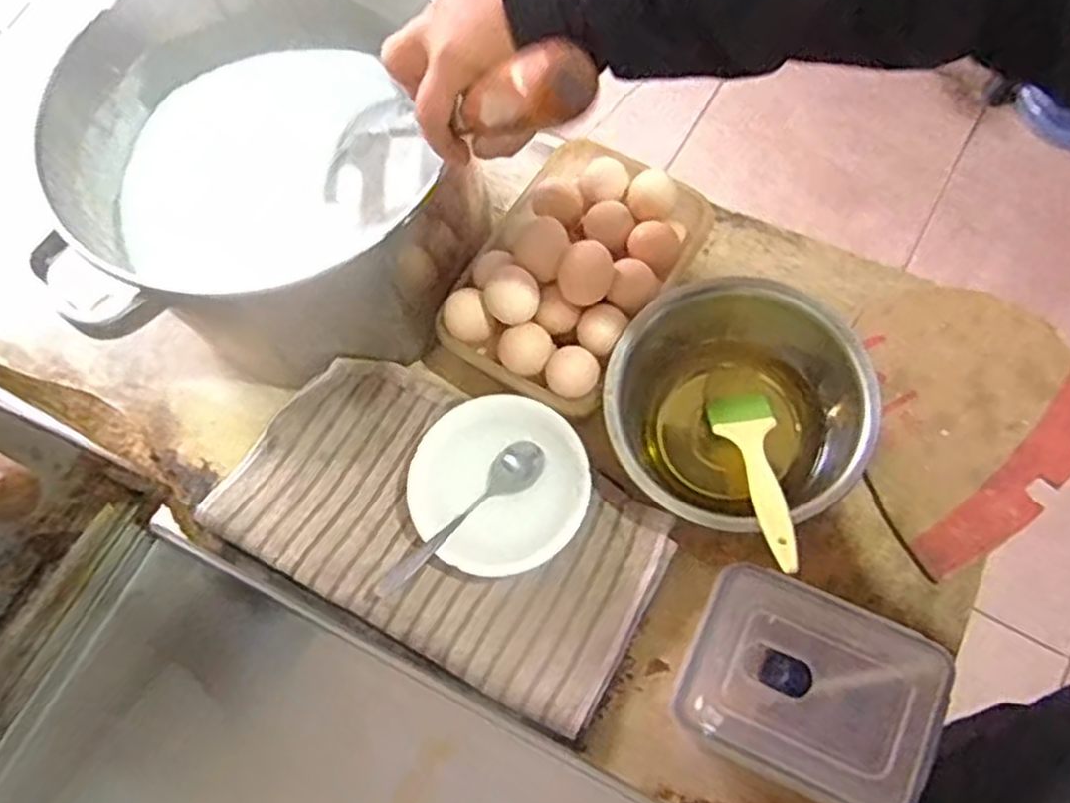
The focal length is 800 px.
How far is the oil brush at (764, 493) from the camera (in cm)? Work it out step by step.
Edges: (724, 397), (795, 574)
Real size parallel to the image plane ≈ 14.1 cm
Size in pixels = √((795 − 724)² + (574 − 397)²) = 191 px
Depth = focal length × real size / size in pixels = 800 × 14.1 / 191 = 59.1 cm
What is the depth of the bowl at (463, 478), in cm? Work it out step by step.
Edges: (405, 486), (592, 486)
Real size parallel to the image plane ≈ 14.7 cm
Size in pixels = 592 − 405 = 187 px
Depth = focal length × real size / size in pixels = 800 × 14.7 / 187 = 62.9 cm
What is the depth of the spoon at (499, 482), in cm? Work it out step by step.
Edges: (387, 597), (539, 446)
Real size parallel to the image plane ≈ 16.3 cm
Size in pixels = √((539 − 387)² + (597 − 446)²) = 214 px
Depth = focal length × real size / size in pixels = 800 × 16.3 / 214 = 60.9 cm
